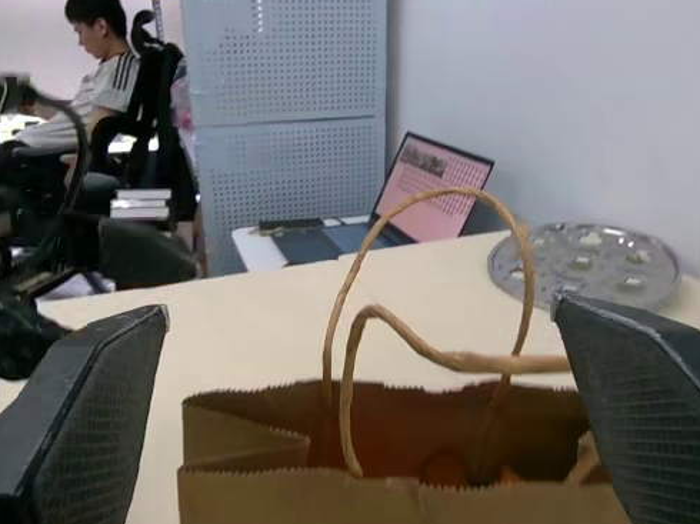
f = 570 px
camera range to pixel column 57, row 500	6 cm
pixel column 322, row 513 depth estimate	19 cm
closer to viewer pixel column 126, row 387 vs pixel column 516, row 92	Pixel column 126, row 387
pixel column 17, row 417 z distance from camera	6 cm
pixel column 157, row 330 camera range	10 cm
depth at pixel column 202, row 156	119 cm
